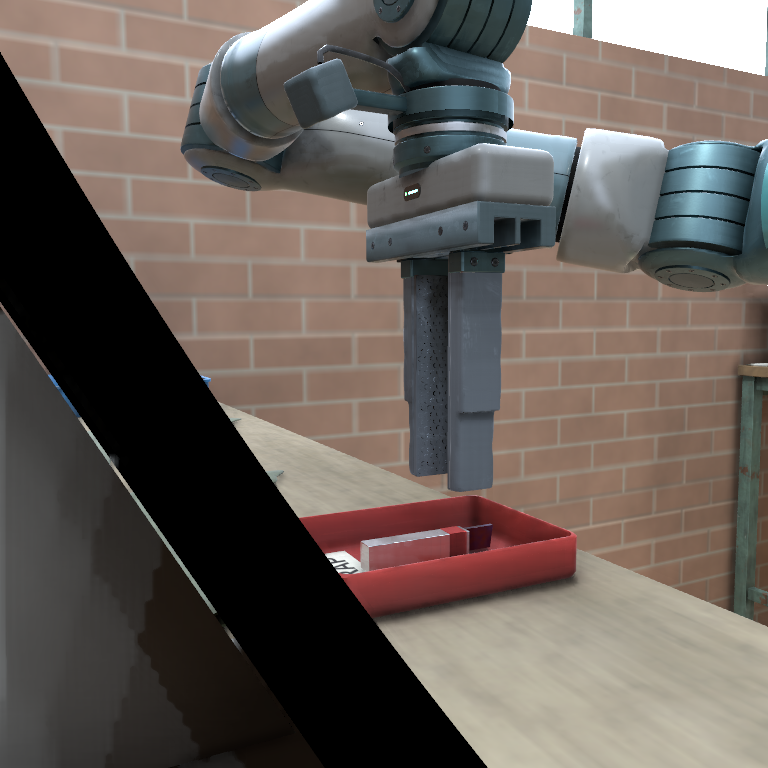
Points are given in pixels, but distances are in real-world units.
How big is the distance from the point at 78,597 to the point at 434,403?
0.833ft

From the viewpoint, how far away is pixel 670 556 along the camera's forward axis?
2.097m

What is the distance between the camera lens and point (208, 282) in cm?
144.4

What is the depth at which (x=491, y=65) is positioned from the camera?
1.315 feet

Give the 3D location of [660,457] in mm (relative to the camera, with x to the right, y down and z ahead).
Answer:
(777, 207, 2047)

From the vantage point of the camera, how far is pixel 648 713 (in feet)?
0.899

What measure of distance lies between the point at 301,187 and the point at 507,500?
1295mm

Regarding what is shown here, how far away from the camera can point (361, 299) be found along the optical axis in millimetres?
1596

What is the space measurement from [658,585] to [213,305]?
1.189 m

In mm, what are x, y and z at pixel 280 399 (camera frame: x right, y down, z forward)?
(-218, 33, 1530)

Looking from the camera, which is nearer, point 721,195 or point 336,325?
point 721,195

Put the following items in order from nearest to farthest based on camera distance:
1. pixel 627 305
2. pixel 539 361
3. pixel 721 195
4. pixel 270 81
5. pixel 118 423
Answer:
1. pixel 118 423
2. pixel 270 81
3. pixel 721 195
4. pixel 539 361
5. pixel 627 305

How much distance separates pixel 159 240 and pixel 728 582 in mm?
1910

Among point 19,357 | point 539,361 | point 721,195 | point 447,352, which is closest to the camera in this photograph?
point 19,357

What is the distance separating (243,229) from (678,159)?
1012mm

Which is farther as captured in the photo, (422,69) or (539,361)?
(539,361)

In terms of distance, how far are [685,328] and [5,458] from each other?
6.835 feet

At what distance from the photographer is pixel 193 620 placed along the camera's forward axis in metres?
0.238

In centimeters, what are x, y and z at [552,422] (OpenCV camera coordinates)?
(43.1, 9.9, 186.3)

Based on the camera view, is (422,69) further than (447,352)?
No

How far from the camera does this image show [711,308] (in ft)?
6.862

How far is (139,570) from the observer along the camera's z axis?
0.751 feet

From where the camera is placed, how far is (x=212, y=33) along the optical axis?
55.50 inches
